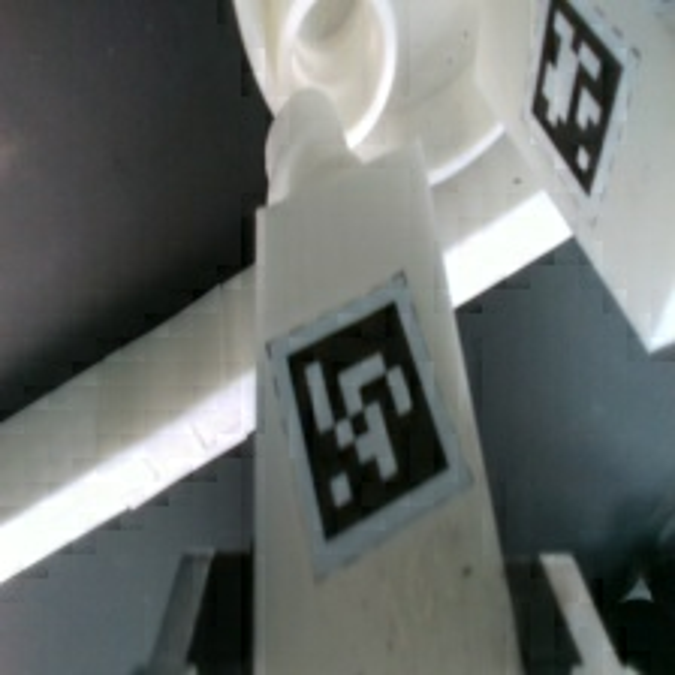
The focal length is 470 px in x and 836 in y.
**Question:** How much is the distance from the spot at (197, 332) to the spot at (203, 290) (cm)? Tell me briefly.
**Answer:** Roughly 1.1 centimeters.

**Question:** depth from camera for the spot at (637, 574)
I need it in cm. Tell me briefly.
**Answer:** Depth: 48.6 centimeters.

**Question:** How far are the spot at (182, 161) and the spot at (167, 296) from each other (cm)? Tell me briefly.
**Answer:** Roughly 3.8 centimeters.

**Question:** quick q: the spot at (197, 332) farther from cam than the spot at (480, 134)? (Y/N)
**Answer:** Y

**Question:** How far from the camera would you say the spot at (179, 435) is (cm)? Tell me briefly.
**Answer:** 17.9 centimeters or so.

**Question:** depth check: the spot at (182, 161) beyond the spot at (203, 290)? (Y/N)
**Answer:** N

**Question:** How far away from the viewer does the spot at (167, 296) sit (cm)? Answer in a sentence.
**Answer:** The spot at (167, 296) sits about 19.0 centimeters away.

